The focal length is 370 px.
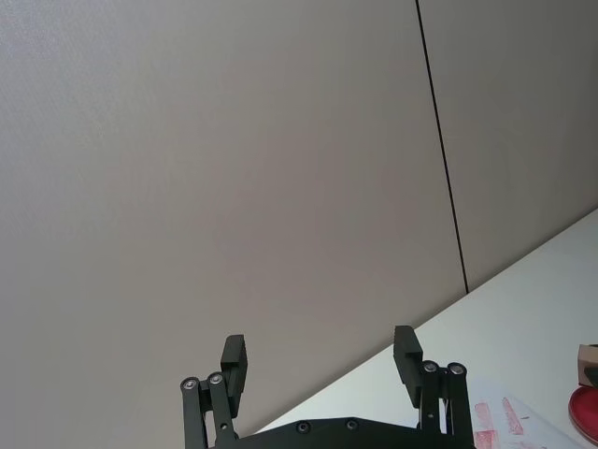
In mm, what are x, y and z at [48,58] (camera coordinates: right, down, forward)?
(-190, -121, 275)

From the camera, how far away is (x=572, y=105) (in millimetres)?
562

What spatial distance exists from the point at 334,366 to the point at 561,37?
1.833 ft

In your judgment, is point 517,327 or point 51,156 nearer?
point 51,156

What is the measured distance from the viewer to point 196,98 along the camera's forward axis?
32.5 centimetres

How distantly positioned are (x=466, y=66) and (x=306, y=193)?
0.270 m

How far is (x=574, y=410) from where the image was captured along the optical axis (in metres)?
0.305

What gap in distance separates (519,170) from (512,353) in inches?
10.56

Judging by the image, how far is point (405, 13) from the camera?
410 mm

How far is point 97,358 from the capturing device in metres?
0.317

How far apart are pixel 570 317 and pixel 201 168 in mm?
441

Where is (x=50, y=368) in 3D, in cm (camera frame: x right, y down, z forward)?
(-20.7, 12.4, 30.3)

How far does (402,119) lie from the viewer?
0.426 m

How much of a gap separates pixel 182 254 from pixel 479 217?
39.5 centimetres

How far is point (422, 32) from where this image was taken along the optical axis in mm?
423

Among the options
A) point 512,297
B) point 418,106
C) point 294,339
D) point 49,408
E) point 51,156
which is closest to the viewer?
point 51,156

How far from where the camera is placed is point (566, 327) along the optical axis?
1.341 feet

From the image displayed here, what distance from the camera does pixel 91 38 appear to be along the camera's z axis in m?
0.285

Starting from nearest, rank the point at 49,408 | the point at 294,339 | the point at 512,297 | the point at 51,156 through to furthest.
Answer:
the point at 51,156, the point at 49,408, the point at 294,339, the point at 512,297

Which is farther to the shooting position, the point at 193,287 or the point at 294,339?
the point at 294,339

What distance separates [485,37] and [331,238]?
0.329m

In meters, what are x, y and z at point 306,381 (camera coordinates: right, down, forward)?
(0.007, 0.183, 0.414)

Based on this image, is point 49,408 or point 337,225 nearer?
point 49,408
